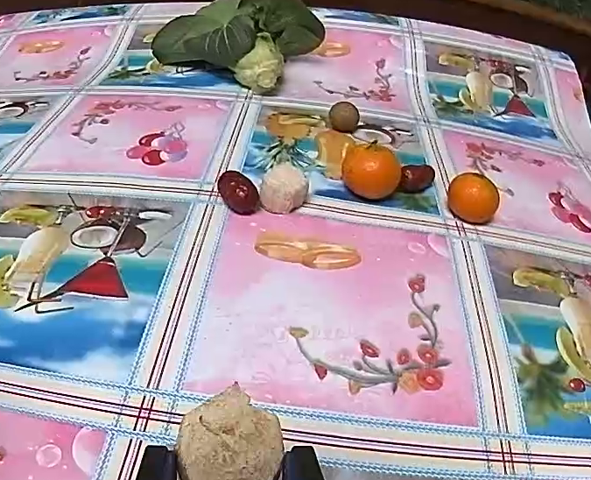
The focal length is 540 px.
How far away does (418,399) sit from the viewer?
212mm

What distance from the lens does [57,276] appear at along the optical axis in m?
0.24

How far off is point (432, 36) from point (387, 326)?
15.31 inches

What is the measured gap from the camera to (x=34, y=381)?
196 millimetres

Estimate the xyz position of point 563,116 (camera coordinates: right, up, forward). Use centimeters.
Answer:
(26.9, 13.1, 48.5)

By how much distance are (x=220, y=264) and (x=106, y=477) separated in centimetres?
12.2

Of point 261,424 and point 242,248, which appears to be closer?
point 261,424

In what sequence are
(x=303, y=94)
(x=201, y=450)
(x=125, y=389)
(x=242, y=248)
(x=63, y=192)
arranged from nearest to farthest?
(x=201, y=450)
(x=125, y=389)
(x=242, y=248)
(x=63, y=192)
(x=303, y=94)

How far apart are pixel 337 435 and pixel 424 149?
0.838 ft

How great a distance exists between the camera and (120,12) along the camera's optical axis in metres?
0.55

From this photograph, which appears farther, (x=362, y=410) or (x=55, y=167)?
(x=55, y=167)

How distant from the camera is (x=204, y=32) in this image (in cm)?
44.3

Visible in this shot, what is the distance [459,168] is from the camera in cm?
37.5

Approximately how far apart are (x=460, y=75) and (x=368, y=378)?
0.38 meters

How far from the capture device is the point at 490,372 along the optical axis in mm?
228

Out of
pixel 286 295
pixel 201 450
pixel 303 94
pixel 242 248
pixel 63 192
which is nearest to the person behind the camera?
pixel 201 450

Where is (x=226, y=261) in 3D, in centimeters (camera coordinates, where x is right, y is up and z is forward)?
(-3.4, -1.1, 26.5)

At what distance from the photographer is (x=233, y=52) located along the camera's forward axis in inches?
16.79

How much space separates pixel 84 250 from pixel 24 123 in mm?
184

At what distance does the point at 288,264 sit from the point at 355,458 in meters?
0.11

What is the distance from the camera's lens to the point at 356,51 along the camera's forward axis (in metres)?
0.50

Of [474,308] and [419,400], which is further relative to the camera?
[474,308]

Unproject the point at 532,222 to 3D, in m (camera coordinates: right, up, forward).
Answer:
(0.157, 0.016, 0.333)
